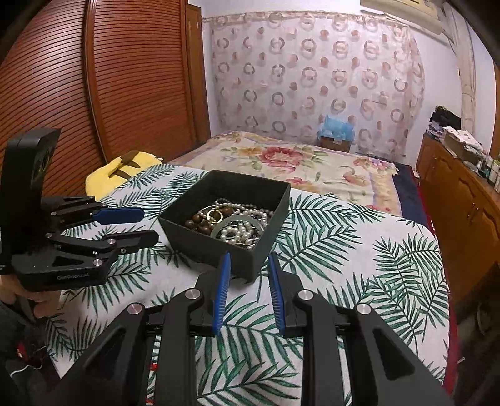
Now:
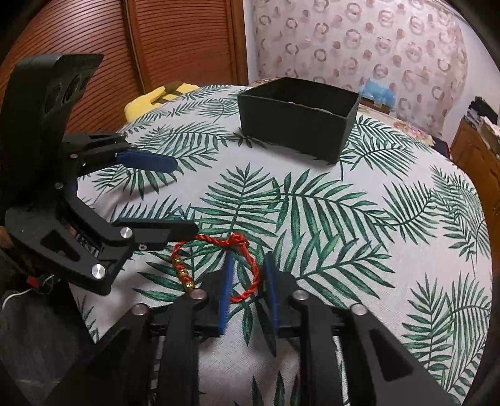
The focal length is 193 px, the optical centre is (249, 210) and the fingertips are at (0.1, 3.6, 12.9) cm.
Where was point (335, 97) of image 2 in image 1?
[264, 189]
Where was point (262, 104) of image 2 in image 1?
[177, 230]
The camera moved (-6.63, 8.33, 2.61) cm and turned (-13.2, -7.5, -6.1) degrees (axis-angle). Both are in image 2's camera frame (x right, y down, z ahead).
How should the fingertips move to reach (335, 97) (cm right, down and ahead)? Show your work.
In image 1: (264, 189)
Lens distortion: too large to triangulate
Depth ≈ 23.3 cm
Right of the camera ≈ 13.0 cm
Down from the camera ≈ -17.1 cm
From the fingertips = (right, down, depth) - fingertips = (13.0, -17.1, 23.3) - (0.1, 3.6, 12.9) = (12.9, -20.7, 10.4) cm
Between the fingers? no
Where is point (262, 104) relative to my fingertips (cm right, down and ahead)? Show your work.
In image 1: (177, 230)
Lens distortion: too large to triangulate
Depth ≈ 18.9 cm
Right of the camera ≈ 1.5 cm
Down from the camera ≈ -11.7 cm
From the fingertips = (right, down, depth) - fingertips = (1.5, -11.7, 18.9) - (0.1, 3.6, 12.9) = (1.4, -15.3, 6.0) cm
Between the fingers? no
